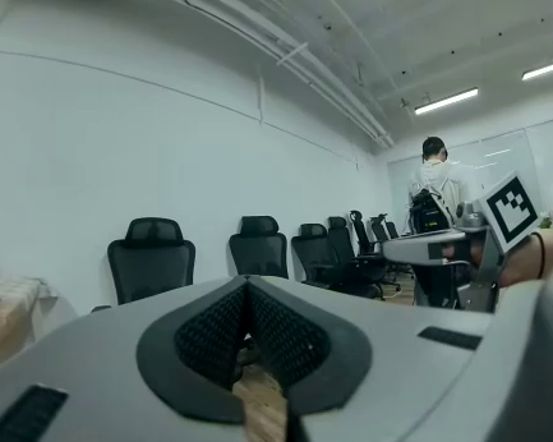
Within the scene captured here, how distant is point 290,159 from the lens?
2.097 meters

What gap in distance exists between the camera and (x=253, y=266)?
1497mm

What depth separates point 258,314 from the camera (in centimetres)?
10.4

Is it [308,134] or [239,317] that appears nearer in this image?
[239,317]

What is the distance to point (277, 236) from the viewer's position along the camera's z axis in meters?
1.704

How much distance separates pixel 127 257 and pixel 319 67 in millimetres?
2438

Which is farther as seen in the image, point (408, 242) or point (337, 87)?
point (337, 87)

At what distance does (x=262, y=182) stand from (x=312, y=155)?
1.018 meters

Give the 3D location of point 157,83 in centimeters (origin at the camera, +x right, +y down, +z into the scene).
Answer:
(-87.8, -101.9, 104.0)

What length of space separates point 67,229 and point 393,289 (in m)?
3.581

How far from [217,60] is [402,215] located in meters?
4.620

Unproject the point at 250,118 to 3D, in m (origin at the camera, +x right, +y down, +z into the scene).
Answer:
(-0.230, -1.005, 1.704)

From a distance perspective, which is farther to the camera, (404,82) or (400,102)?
(400,102)

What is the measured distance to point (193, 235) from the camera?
50.63 inches

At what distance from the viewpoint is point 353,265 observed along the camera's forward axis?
229.2 centimetres

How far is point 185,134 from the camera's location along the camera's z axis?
1233 mm

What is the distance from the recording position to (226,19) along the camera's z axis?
3.365 feet
